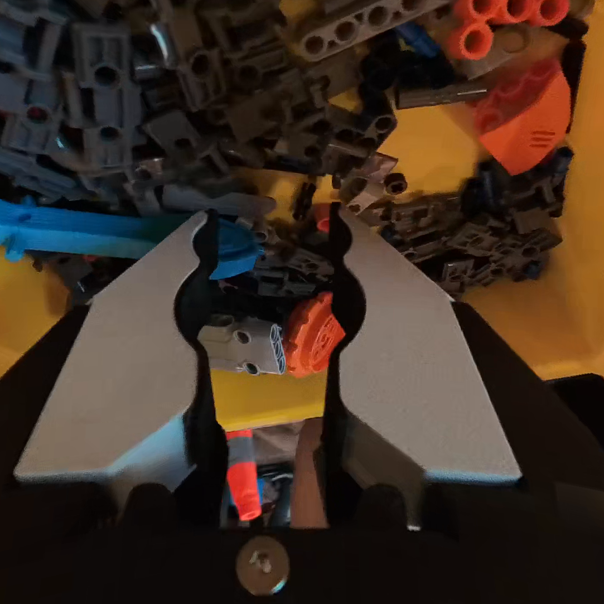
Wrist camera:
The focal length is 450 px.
Query: Let me know the depth of the small orange gear near column 312, row 337. In inches, please. Answer in a sentence.
Result: The camera sees the small orange gear near column 312, row 337 at a depth of 7.3 inches.
Query: Tell me the distance from the viewpoint to the short grey block near column 245, row 345. In inches, please. Answer in a sentence.
Result: Seen from the camera, the short grey block near column 245, row 345 lies at a depth of 6.8 inches.
Query: Distance from camera: which is greater, the spot at column 103, row 151 or the spot at column 447, row 153? Answer in a sentence.
Result: Checking the spot at column 103, row 151 against the spot at column 447, row 153, the farther from the camera turns out to be the spot at column 447, row 153.
